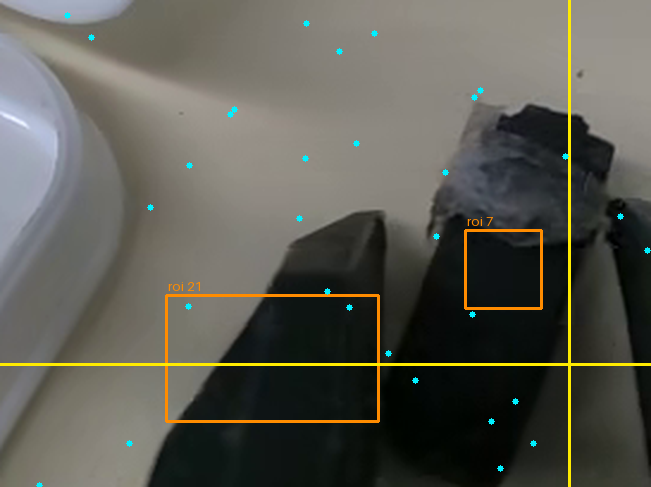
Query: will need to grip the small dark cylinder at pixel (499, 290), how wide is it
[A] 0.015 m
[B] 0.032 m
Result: [A] 0.015 m
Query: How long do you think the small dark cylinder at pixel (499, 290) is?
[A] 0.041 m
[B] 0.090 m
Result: [A] 0.041 m
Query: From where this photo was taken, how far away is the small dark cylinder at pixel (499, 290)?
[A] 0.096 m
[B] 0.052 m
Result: [A] 0.096 m
